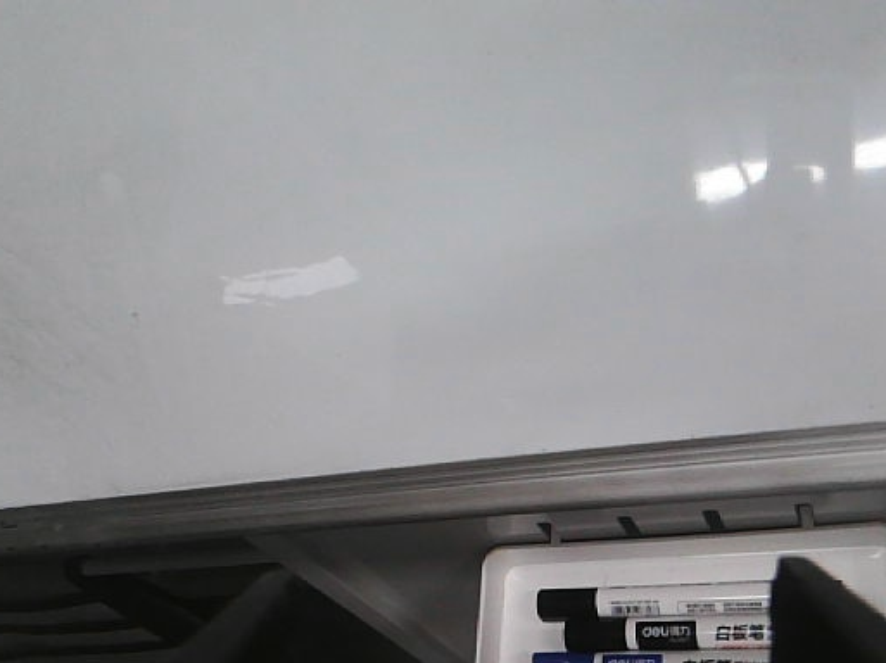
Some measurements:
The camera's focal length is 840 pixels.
Which direction and how far sideways to align the fingertips with the whiteboard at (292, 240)? I need it in centimetres.

left by 7.8cm

Shift the hand to face the marker at (714, 631): how much over and up or down? I need it in centimetres.

right by 8.4cm, down by 16.6cm

Measured only along the gripper's pointing direction, how far away from the fingertips is the marker at (714, 631)? I need it in centimetres.

about 22.6cm

Please estimate how far the whiteboard lies ahead of the gripper tips along its pointing axis. I need it in centimetres.

about 18.3cm

